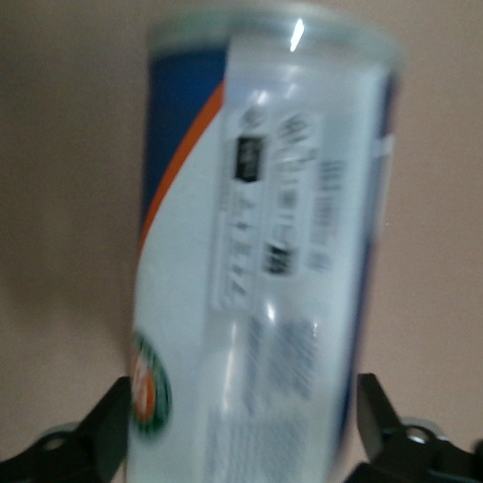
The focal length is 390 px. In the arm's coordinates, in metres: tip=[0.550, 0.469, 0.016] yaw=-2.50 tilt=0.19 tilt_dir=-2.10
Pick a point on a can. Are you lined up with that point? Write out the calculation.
Can: pixel (270, 141)
Where the gripper would land: (248, 384)
Offset right in the picture ≈ 0.001 m
Offset up in the picture ≈ 0.090 m
Picture right, in the arm's axes = (cos(yaw), sin(yaw)) = (cos(-2.50), sin(-2.50)) = (-0.801, -0.598)
Picture up, in the arm's axes = (-sin(yaw), cos(yaw)) = (0.598, -0.801)
Move = offset right × picture right + offset up × picture up = 0.001 × (-0.801, -0.598) + 0.090 × (0.598, -0.801) = (0.053, -0.073) m
New position = tip + move = (0.550, 0.469) + (0.053, -0.073) = (0.603, 0.396) m
Distance to move = √(0.053² + (-0.073)²) = 0.090 m
Lined up (within 0.02 m)? 0.090 ≥ 0.02, so no
